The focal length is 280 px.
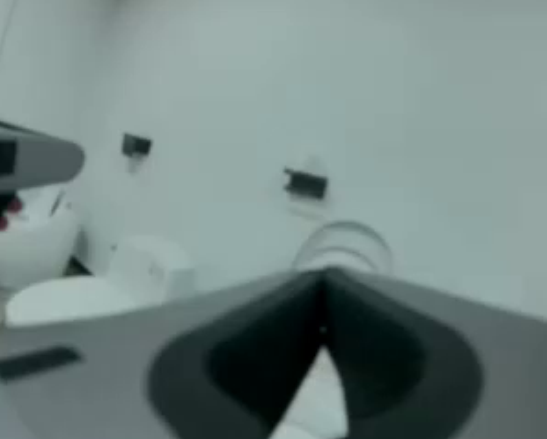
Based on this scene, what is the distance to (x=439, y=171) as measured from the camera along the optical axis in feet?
3.041

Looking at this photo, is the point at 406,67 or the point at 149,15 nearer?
the point at 406,67

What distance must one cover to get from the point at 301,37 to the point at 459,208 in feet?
3.552

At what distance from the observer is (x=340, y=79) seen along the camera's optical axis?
108.5cm

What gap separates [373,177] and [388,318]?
1.054 m

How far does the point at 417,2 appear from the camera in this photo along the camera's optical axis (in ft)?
2.911

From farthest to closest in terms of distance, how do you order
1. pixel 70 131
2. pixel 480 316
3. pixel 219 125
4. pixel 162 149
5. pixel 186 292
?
pixel 70 131, pixel 162 149, pixel 219 125, pixel 186 292, pixel 480 316

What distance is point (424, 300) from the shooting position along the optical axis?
3.15 inches

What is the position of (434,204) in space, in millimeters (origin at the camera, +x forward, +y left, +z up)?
(945, -602, 30)

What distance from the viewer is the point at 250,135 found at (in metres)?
1.303

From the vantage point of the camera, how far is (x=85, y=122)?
2.079 m

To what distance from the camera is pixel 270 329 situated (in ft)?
0.298

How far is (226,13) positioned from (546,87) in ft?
5.776

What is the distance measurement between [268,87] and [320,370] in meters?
1.200

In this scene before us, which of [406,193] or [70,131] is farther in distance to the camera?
[70,131]

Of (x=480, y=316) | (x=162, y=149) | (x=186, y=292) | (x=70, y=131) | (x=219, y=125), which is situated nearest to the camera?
(x=480, y=316)

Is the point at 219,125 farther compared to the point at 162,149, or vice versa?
the point at 162,149

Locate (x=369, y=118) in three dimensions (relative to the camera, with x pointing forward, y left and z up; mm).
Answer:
(1038, -398, 408)

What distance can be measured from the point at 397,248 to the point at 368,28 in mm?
996

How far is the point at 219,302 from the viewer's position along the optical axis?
91 millimetres

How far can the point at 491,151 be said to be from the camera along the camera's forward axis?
82.8cm

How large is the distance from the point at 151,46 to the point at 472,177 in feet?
7.117

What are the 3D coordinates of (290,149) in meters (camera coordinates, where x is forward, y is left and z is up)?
(1.208, -0.074, 0.308)
